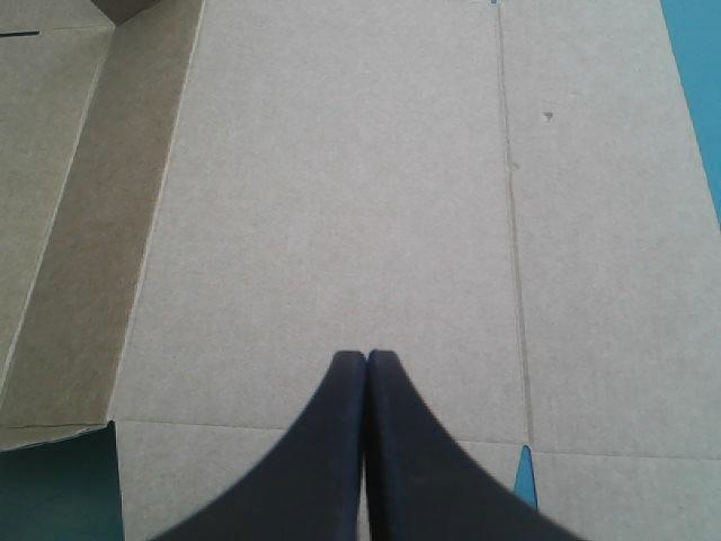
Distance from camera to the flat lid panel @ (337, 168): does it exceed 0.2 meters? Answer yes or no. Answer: yes
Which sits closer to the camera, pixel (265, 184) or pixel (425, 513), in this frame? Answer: Pixel (425, 513) is the nearer one.
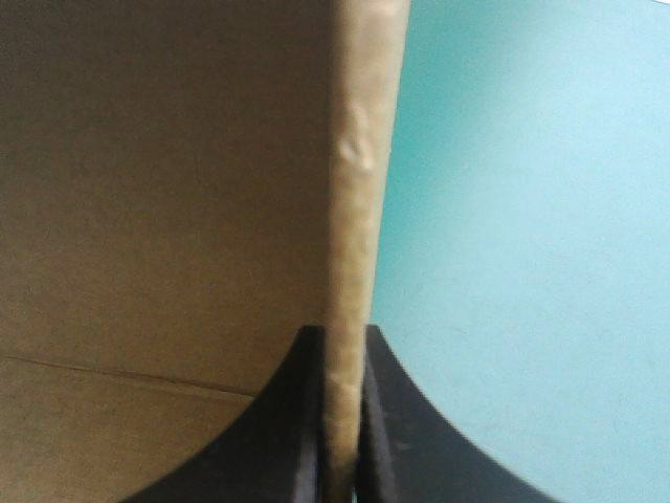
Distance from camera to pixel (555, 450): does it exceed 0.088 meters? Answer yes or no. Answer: yes
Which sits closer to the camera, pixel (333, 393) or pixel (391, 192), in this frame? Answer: Pixel (333, 393) is the nearer one.
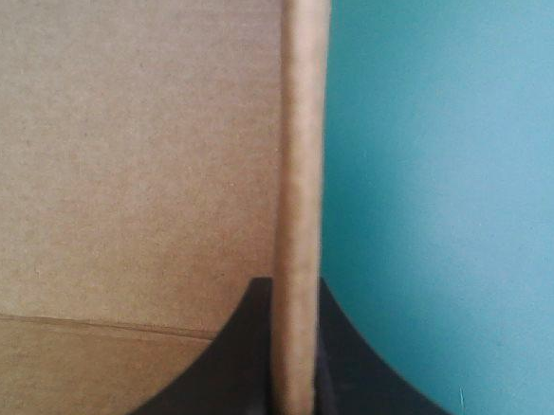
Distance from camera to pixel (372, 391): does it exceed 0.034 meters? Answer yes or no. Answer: yes
